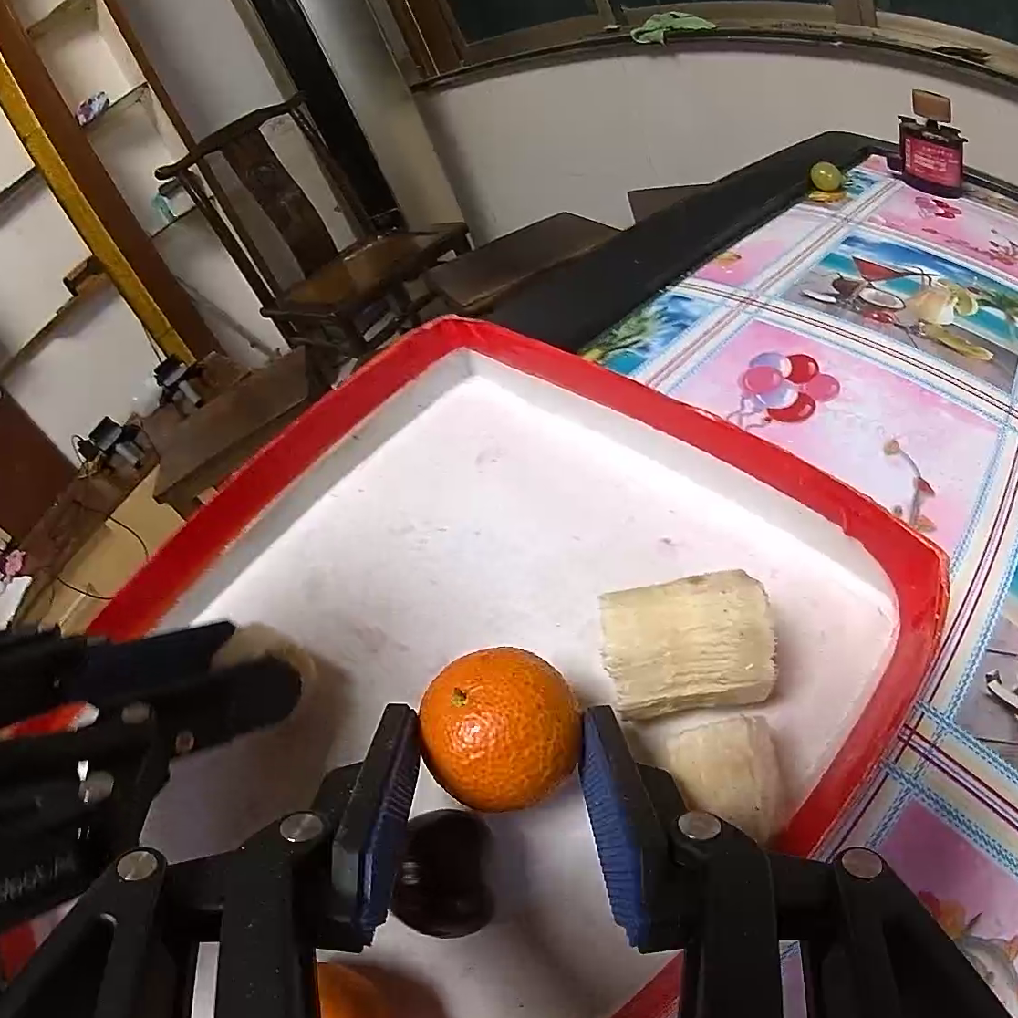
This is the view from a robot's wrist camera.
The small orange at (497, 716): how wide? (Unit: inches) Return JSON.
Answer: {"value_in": 1.3}
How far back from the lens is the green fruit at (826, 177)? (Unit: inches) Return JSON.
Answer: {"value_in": 11.0}
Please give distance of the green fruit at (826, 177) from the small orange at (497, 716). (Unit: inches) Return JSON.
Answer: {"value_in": 17.3}
